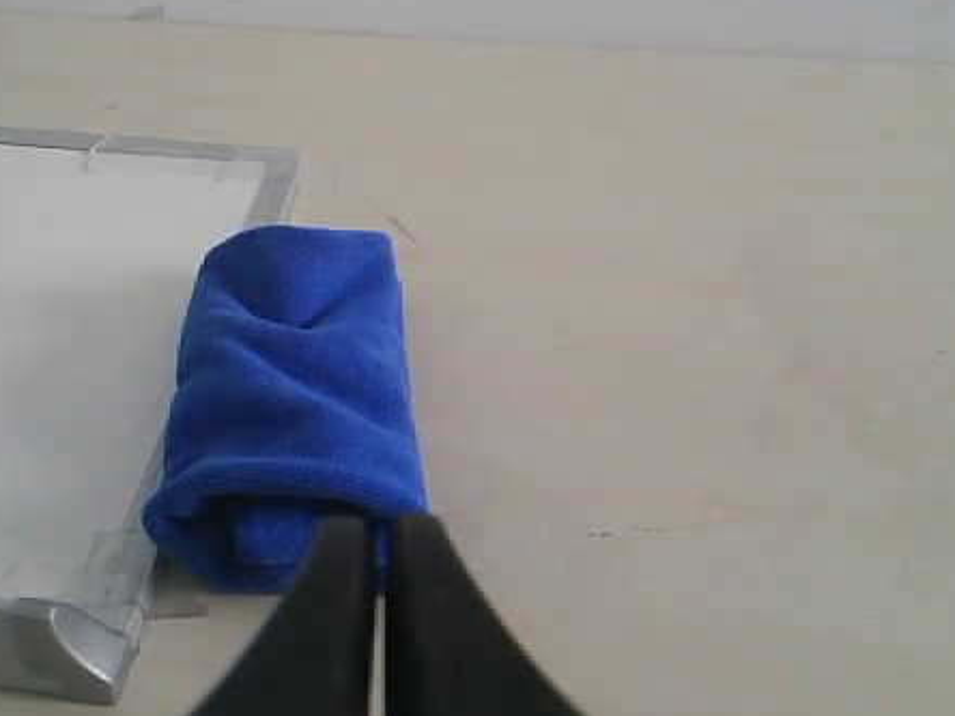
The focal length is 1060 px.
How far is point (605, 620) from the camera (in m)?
0.313
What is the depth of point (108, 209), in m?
0.492
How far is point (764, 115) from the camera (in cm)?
58.1
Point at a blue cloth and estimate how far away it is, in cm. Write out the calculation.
Position in the image: (291, 416)
Edge pixels: (170, 408), (409, 408)
Span in pixels = 409 − 170 = 239 px
Actual span ≈ 7.3 cm
Distance from the camera = focal length × actual span / span in pixels = 1060 × 7.3 / 239 = 32.4 cm
